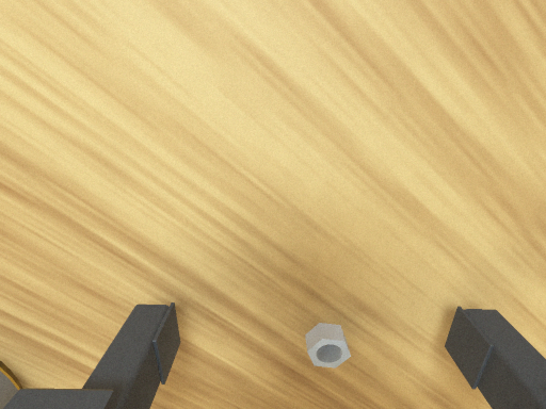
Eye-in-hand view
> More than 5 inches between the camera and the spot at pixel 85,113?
No
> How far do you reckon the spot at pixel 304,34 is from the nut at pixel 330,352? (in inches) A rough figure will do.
5 inches
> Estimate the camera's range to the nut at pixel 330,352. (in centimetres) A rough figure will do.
12 centimetres
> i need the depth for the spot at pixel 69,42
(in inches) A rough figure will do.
3 inches
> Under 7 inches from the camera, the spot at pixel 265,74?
Yes
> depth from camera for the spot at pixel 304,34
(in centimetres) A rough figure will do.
8 centimetres
